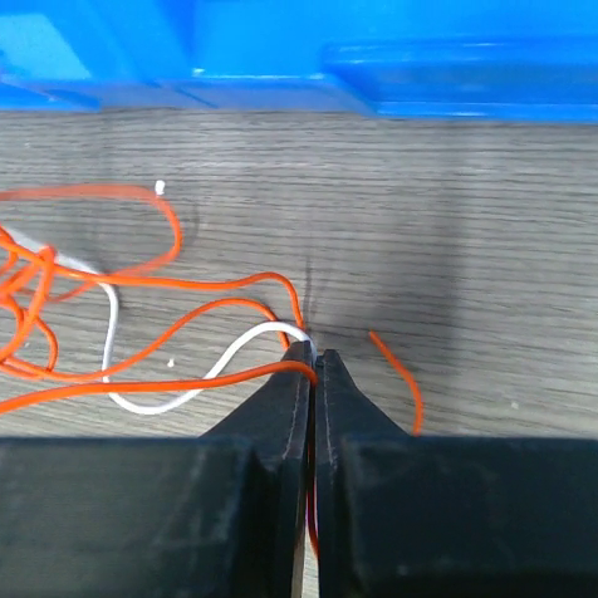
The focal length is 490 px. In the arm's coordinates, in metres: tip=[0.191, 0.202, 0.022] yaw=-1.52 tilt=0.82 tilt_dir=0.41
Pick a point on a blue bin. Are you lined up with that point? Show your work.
Blue bin: at (494, 59)
Spot straight below the gripper: (322, 354)
Error right in the image ~ 0.050 m
Error up in the image ~ 0.067 m
Image right, in the arm's axes = (cos(yaw), sin(yaw)) = (cos(-1.52), sin(-1.52)) = (0.051, -0.999)
Image up, in the arm's axes = (-sin(yaw), cos(yaw)) = (0.999, 0.051)
Move = error right * image right + error up * image up = 0.050 * (0.051, -0.999) + 0.067 * (0.999, 0.051) = (0.069, -0.047) m
Target = tip + move = (0.191, 0.202) + (0.069, -0.047) = (0.260, 0.155) m
Distance to move = sqrt(0.069**2 + (-0.047)**2) = 0.083 m
Lined up (within 0.02 m)? 0.083 >= 0.02, so no
